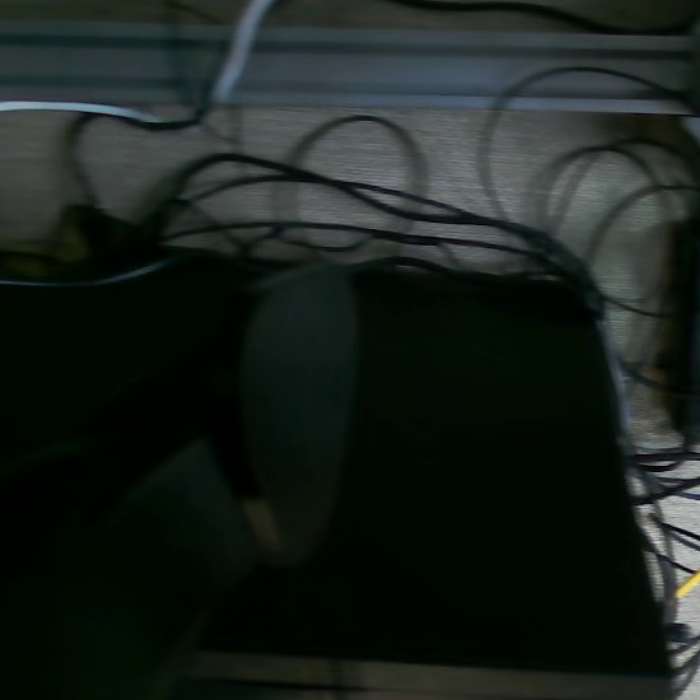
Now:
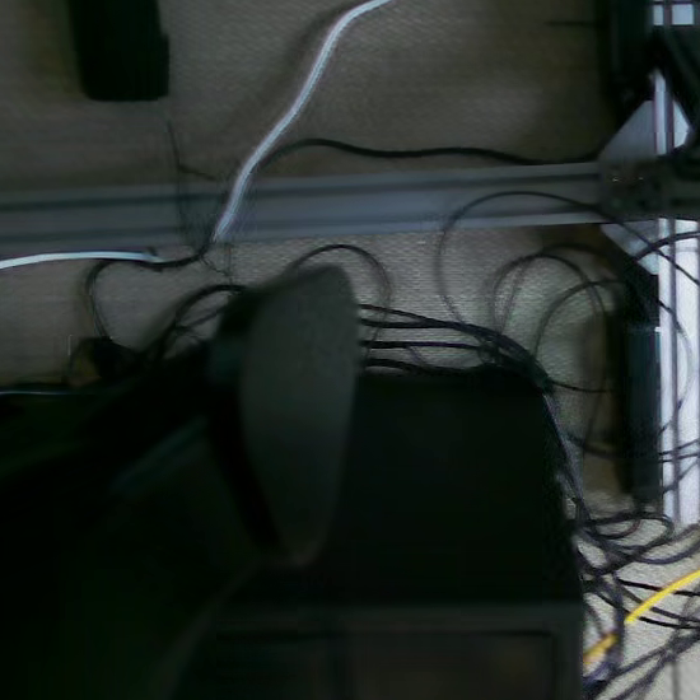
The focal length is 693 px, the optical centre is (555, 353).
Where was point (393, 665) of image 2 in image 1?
out of view
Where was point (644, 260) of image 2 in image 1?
out of view
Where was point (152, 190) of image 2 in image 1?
[140, 30]
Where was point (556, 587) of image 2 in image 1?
[629, 653]
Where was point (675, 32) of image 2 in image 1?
out of view
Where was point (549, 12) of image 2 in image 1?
out of view
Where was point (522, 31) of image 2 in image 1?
out of view
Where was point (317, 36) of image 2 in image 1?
out of view
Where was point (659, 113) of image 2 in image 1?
out of view
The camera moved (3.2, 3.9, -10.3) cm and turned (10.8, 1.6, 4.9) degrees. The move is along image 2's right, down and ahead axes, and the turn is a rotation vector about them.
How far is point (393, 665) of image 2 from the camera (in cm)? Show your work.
Match in image 1: out of view, so can't triangulate
Estimated depth ~ 32.5 cm
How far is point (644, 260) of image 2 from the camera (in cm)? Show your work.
Match in image 1: out of view, so can't triangulate
Estimated depth ~ 73.5 cm
